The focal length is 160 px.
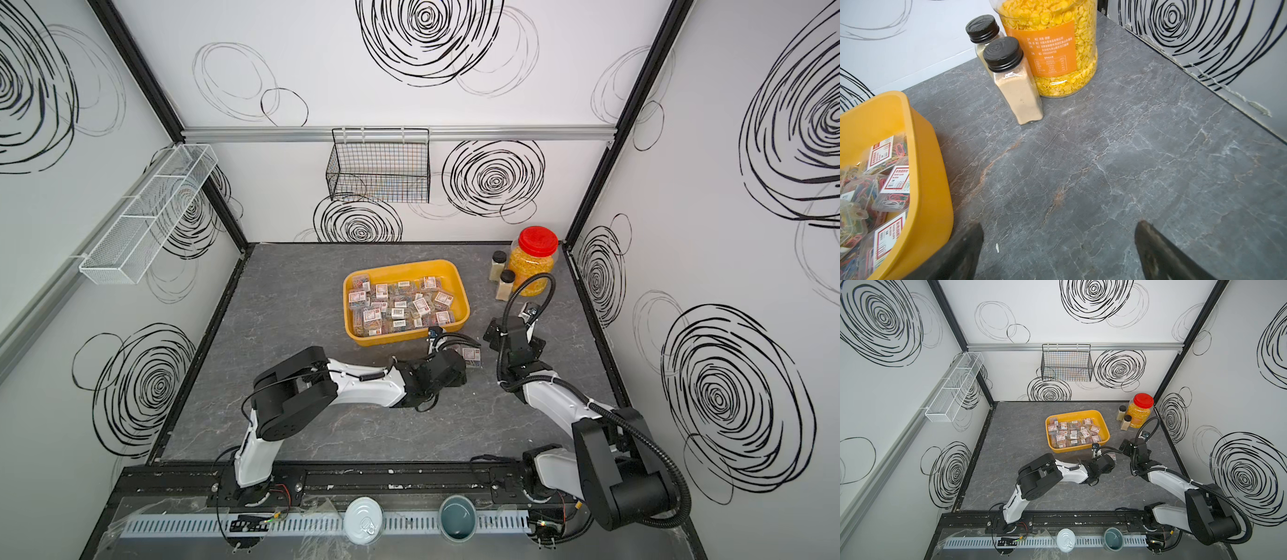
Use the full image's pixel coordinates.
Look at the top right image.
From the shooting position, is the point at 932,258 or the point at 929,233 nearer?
the point at 932,258

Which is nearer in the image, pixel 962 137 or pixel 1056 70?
pixel 1056 70

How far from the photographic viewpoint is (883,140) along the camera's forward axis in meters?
0.26

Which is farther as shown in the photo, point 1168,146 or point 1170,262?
point 1168,146

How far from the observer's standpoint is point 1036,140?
0.23 metres

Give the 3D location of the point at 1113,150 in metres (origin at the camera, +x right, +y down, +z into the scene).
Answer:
(0.071, 0.013, 0.206)

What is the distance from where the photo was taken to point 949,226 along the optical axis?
18.0 centimetres

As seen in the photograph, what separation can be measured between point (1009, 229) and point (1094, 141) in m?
0.15

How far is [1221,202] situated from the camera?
0.16 meters

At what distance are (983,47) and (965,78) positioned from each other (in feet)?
0.51

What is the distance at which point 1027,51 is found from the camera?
0.655 feet

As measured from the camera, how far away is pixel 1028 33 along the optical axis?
18.2 centimetres

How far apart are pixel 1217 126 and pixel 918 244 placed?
0.35 m

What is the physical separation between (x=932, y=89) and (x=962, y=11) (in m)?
0.17

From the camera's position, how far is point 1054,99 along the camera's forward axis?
0.27m

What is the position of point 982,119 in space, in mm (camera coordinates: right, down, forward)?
(-135, -34, 275)

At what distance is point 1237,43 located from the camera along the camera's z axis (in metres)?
0.23
